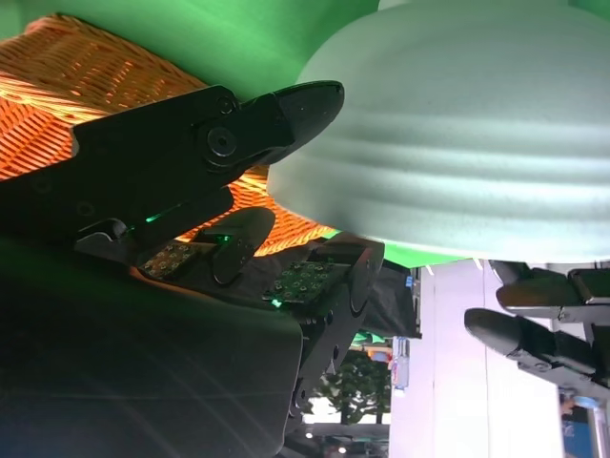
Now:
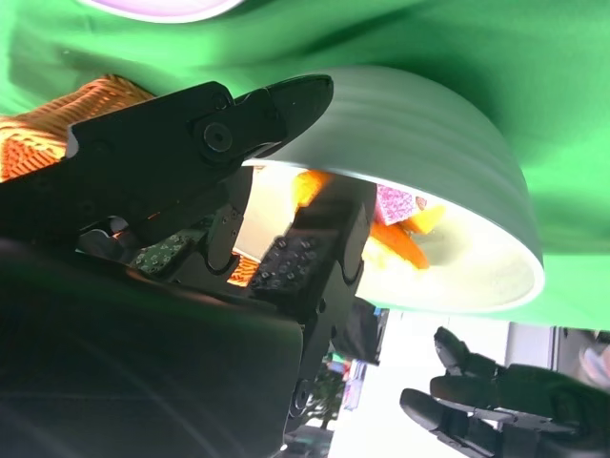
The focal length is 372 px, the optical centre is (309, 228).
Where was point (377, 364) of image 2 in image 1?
[420, 337]
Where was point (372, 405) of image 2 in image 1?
[423, 387]
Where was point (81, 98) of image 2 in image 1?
[26, 39]
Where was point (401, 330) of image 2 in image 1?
[437, 306]
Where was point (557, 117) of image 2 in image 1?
out of view
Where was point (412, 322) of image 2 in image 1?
[446, 295]
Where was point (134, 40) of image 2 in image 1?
out of view
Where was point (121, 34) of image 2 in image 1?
out of view
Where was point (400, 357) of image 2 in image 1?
[442, 333]
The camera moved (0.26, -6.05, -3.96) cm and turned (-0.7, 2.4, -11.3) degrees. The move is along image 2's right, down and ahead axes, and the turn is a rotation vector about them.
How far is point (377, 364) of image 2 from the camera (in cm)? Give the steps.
Same point in image 1: (420, 337)
Lens distortion: small
Corrected for the turn = (420, 337) rotated by (0.7, -2.4, 11.3) degrees = (380, 349)
Parallax in y = 349 - 364 = -15 px
Pixels from centre = 349 - 228 = 121 px
Depth = (focal length × move down - pixels from centre × move ahead) / parallax = (372 × (-6.05) - 121 × (-3.96)) / (-15) = (-2250.6 - (-479.16)) / (-15) = -1771.44 / (-15) = 118.1 cm
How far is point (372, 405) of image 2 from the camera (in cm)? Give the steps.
Same point in image 1: (423, 387)
Lens distortion: small
Corrected for the turn = (423, 387) rotated by (0.7, -2.4, 11.3) degrees = (373, 398)
Parallax in y = 398 - 405 = -7 px, too small to triangulate
Depth by eye ≈ 230.2 cm
